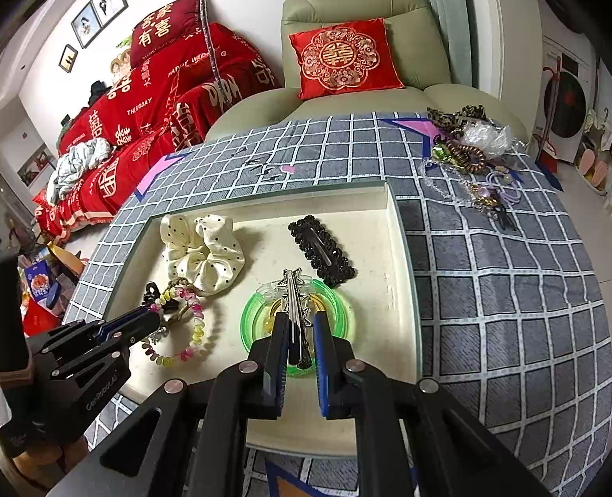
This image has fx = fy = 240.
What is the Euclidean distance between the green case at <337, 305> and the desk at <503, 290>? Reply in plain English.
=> The segment joining the green case at <337, 305> and the desk at <503, 290> has a length of 144 mm.
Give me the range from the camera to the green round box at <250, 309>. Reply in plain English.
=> The distance between the camera and the green round box at <250, 309> comes out to 187 mm.
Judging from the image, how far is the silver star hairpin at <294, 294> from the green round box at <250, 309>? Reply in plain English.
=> The distance from the silver star hairpin at <294, 294> to the green round box at <250, 309> is 64 mm.
